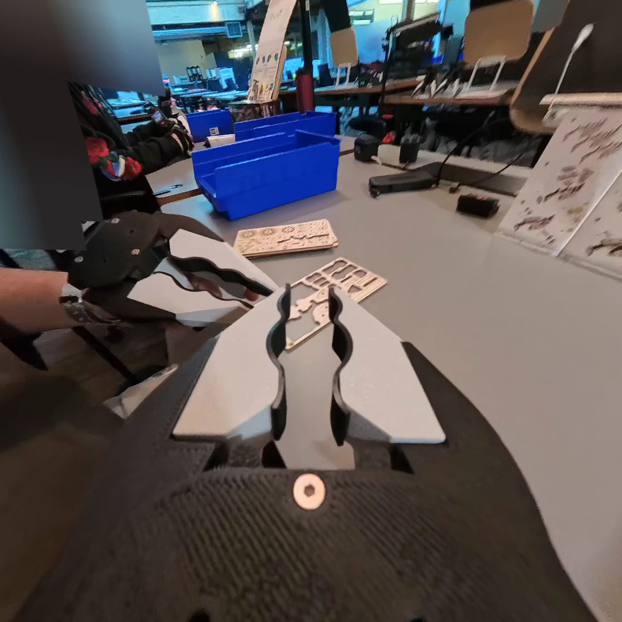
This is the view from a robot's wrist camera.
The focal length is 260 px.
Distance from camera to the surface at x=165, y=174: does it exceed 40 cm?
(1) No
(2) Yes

2

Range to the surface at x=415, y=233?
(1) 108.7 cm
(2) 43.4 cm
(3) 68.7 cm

2

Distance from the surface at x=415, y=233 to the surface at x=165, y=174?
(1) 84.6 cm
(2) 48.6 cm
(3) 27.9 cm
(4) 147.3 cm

1

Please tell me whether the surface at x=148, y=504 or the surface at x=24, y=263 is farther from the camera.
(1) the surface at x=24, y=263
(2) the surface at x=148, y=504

1

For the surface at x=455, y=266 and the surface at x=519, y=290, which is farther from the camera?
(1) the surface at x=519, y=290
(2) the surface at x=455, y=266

2

